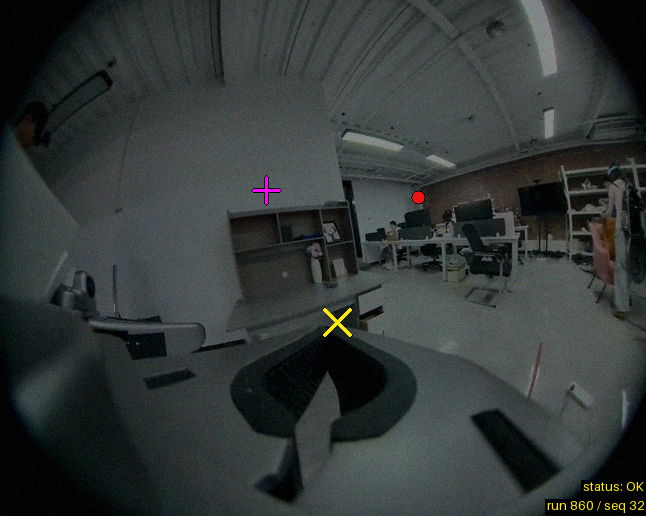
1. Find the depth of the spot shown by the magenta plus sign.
105.4 centimetres
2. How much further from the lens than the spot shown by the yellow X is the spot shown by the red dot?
387.5 centimetres
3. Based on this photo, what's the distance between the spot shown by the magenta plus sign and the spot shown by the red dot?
584.6 centimetres
